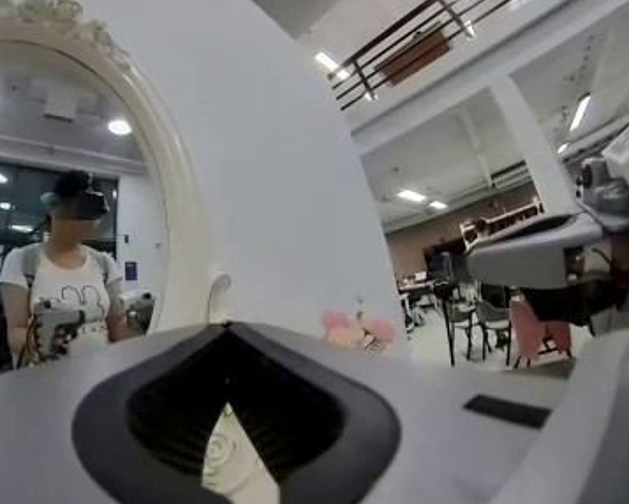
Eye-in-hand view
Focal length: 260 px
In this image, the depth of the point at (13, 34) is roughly 127 mm.
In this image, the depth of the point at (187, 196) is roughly 340 mm.
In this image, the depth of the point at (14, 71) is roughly 157 mm.
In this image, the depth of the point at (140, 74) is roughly 290 mm.
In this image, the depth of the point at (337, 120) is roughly 1057 mm.
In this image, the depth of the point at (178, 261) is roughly 321 mm.
